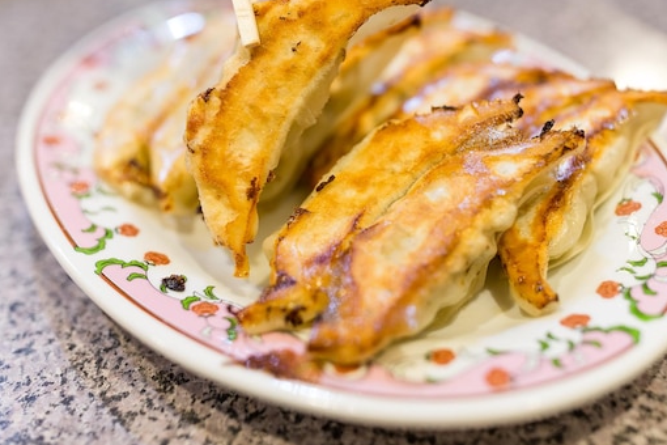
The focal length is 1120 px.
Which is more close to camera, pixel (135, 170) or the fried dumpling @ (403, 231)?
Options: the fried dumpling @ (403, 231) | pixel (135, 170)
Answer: the fried dumpling @ (403, 231)
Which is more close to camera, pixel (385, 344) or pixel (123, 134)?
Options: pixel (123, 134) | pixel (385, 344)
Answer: pixel (385, 344)
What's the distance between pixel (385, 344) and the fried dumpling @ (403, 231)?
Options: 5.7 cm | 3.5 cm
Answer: 3.5 cm
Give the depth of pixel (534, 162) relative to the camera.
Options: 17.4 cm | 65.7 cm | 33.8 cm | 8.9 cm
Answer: 33.8 cm
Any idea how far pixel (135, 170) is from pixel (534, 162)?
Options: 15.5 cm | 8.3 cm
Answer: 15.5 cm
